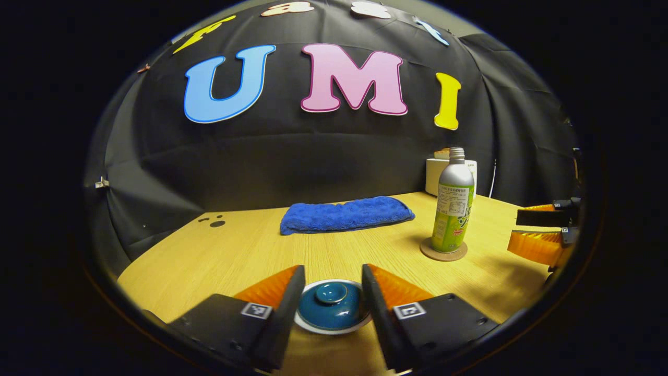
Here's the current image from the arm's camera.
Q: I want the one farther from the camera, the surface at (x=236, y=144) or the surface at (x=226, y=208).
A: It would be the surface at (x=226, y=208).
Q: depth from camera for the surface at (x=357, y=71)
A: Depth: 43.1cm.
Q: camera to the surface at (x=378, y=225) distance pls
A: Estimated at 40.5cm.
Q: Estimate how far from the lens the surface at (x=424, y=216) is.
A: It's about 43.5cm away.
